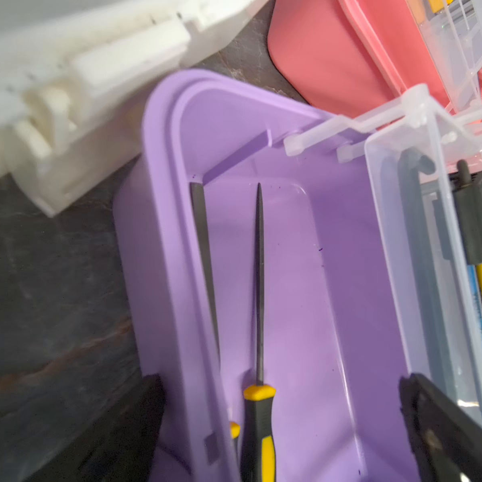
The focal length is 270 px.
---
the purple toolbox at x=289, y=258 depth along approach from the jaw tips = 96 millimeters.
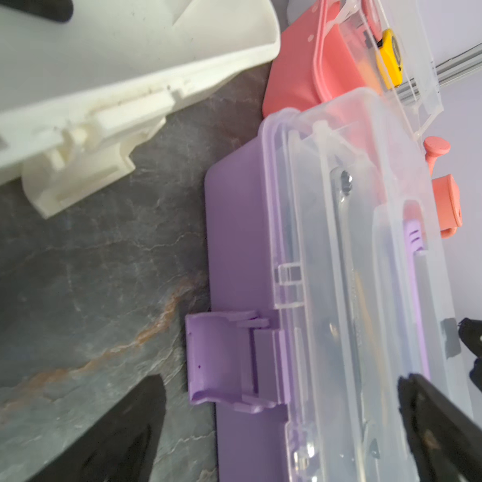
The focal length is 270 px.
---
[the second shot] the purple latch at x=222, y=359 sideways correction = 31 millimeters left.
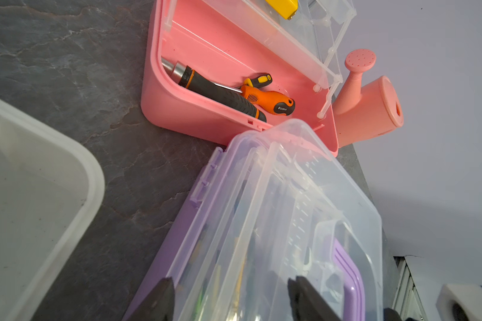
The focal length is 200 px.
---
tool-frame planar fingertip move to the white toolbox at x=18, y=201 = 140 millimeters left, then 13 millimeters up.
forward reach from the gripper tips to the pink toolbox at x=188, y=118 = 125 millimeters.
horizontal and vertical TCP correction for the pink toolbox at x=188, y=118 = 36 millimeters left, then 49 millimeters up.
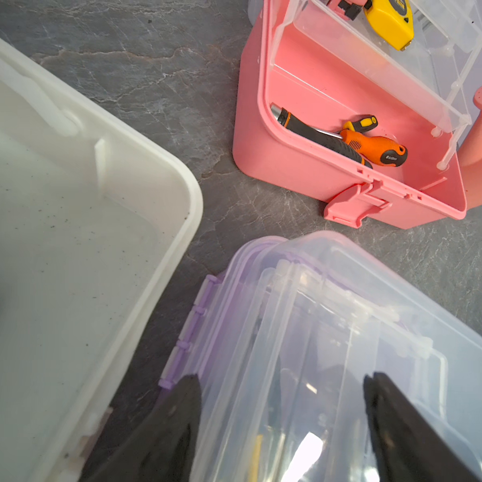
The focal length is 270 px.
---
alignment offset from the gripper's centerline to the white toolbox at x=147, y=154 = 63 millimeters left, then 62 millimeters up.
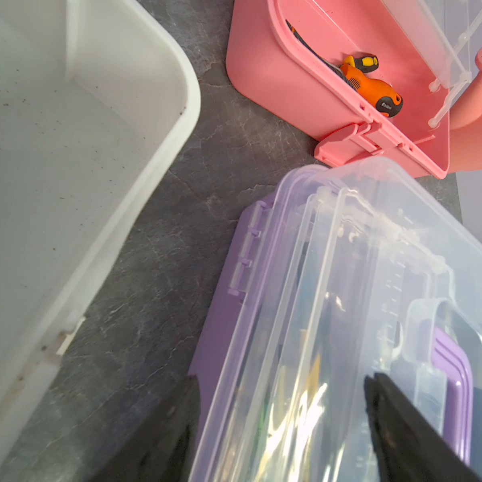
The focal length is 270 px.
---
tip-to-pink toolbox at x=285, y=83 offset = 6 millimeters right, then 93 millimeters up, then 158 millimeters forward.
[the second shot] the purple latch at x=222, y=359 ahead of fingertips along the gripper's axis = 48 millimeters.
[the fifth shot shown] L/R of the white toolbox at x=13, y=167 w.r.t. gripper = Left.
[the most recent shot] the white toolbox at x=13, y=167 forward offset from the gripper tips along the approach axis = 69 millimeters.
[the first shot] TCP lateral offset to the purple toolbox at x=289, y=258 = 9 millimeters right.
